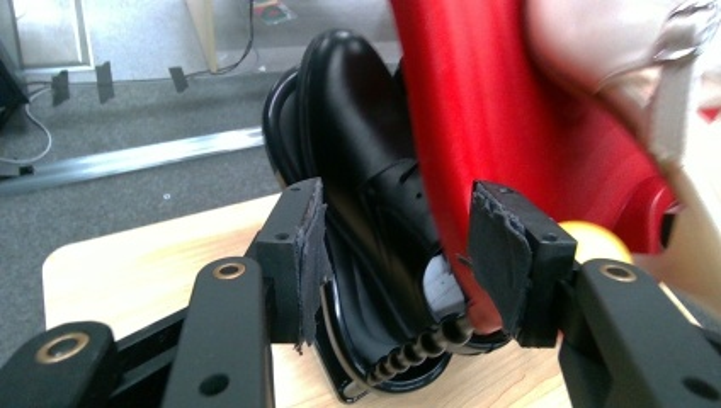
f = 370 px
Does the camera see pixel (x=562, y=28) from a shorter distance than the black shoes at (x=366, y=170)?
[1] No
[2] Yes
2
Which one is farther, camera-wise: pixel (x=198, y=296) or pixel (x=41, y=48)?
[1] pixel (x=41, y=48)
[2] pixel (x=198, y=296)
1
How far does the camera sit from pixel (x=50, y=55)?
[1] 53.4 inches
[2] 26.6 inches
1
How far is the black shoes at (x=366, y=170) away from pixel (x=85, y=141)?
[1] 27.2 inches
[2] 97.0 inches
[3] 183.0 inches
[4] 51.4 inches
4
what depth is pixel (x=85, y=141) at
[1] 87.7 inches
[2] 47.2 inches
2
